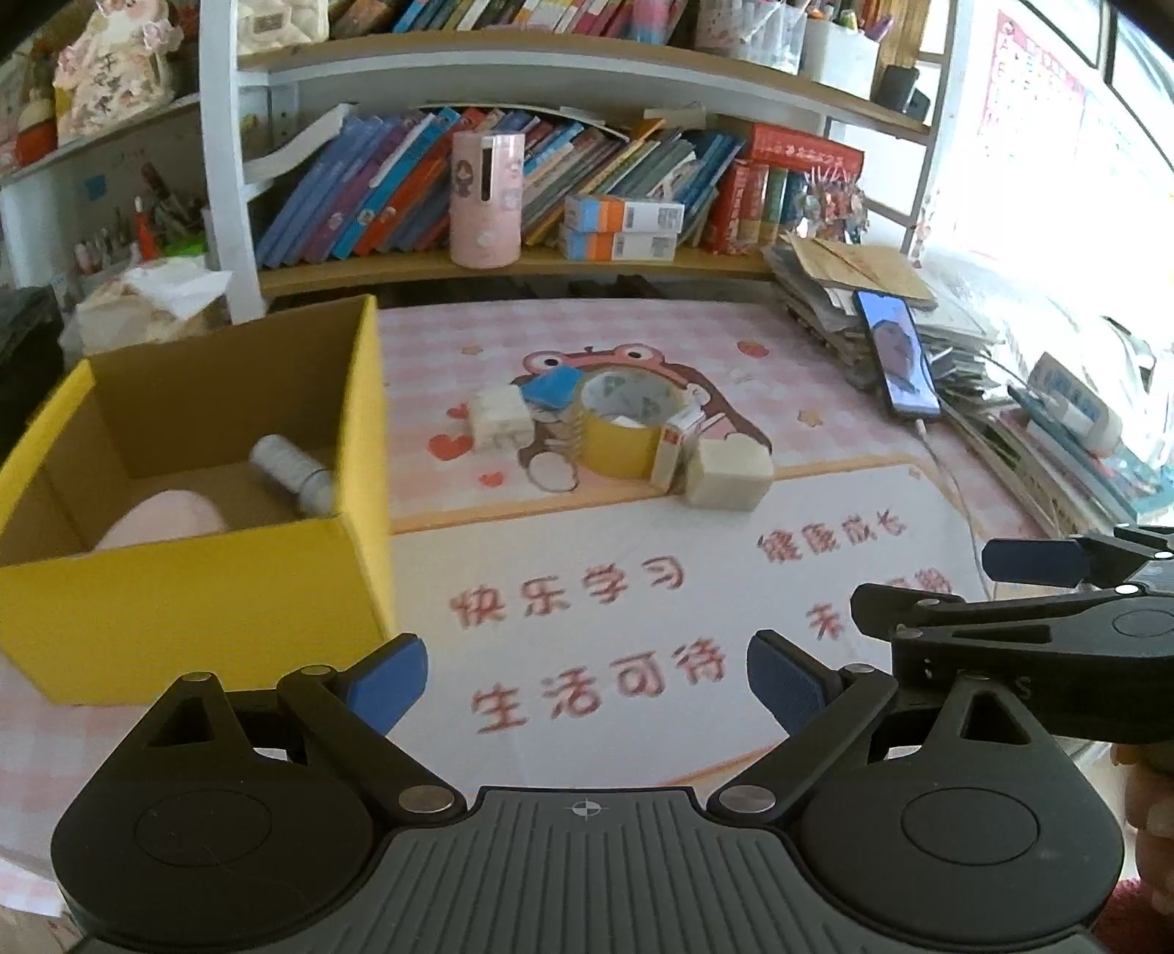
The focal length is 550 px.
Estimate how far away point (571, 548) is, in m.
0.34
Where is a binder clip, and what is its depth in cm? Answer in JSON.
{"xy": [554, 388], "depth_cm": 45.5}
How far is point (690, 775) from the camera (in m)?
0.24
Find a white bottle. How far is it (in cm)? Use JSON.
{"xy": [290, 470], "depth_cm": 31.8}
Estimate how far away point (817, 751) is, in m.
0.07
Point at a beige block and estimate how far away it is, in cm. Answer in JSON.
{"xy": [730, 473], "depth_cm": 34.6}
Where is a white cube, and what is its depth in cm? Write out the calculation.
Location: (499, 418)
Endpoints: (469, 425), (529, 413)
Span in the image = sqrt((529 - 469)**2 + (425 - 413)**2) = 61 px
Real span ~ 4.5 cm
Depth = focal length * real span / span in the image = 550 * 4.5 / 61 = 40.6 cm
